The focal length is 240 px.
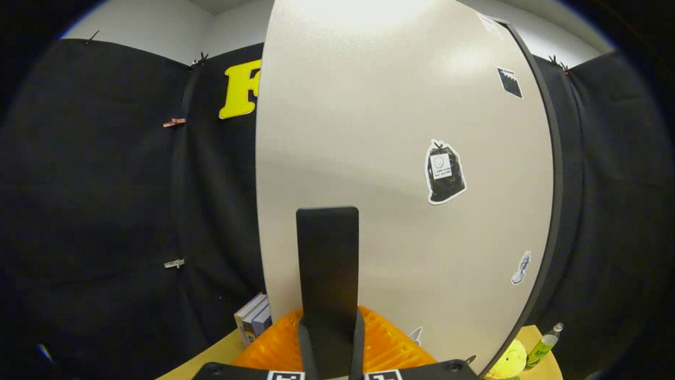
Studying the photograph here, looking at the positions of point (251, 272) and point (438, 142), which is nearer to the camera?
point (438, 142)

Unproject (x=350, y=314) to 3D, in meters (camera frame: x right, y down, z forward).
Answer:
(0.007, 0.071, 0.103)

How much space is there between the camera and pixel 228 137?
88.7 centimetres

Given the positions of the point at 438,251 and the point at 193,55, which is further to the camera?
the point at 193,55

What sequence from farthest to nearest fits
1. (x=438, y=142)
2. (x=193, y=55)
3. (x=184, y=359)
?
1. (x=193, y=55)
2. (x=184, y=359)
3. (x=438, y=142)

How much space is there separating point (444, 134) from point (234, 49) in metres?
1.224

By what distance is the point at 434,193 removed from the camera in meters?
0.143

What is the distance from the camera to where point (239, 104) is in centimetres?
88.3

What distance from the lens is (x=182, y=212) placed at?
81.6 cm

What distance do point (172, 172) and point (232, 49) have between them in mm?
740

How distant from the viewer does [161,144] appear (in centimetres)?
79.1

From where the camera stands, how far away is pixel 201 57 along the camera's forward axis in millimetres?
916

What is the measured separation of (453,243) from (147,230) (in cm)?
97.4

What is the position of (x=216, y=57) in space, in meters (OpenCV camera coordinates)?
(-0.595, -0.791, 0.907)

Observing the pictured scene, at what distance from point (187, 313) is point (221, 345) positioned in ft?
1.122

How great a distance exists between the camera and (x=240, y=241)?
82.2cm

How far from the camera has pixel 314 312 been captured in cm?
10.2
